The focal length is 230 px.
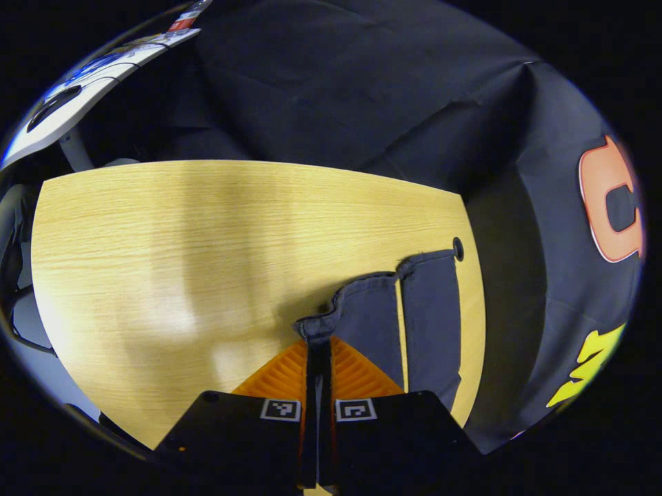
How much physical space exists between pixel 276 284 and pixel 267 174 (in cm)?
11.7

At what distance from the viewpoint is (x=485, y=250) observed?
18.97 inches

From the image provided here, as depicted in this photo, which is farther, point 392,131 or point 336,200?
point 392,131

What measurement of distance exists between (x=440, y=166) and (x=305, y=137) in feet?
1.367

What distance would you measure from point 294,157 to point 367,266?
1.886ft

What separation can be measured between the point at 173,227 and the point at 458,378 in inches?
21.90

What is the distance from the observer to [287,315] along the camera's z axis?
0.580 feet

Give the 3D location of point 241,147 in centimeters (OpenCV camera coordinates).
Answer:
(-30.6, -39.9, 65.1)

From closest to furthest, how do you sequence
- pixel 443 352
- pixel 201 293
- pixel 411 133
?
pixel 201 293, pixel 443 352, pixel 411 133

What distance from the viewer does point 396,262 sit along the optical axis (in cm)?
27.3

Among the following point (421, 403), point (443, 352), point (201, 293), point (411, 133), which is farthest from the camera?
point (411, 133)

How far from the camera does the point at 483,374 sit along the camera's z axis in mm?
449

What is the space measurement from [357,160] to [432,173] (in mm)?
244

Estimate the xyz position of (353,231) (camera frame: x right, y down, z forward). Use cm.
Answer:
(2.5, -2.0, 24.1)

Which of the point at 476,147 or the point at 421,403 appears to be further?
the point at 476,147

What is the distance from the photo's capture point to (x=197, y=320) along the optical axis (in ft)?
0.439

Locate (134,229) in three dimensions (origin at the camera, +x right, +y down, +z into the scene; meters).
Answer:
(-0.147, -0.017, 0.117)

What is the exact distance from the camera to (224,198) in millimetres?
166

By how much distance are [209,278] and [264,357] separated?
8.6 cm

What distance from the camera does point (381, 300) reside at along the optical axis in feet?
0.789

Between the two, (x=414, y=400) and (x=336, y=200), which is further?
(x=336, y=200)

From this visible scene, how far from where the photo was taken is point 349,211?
24.6 cm

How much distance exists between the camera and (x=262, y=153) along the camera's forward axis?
0.651 m
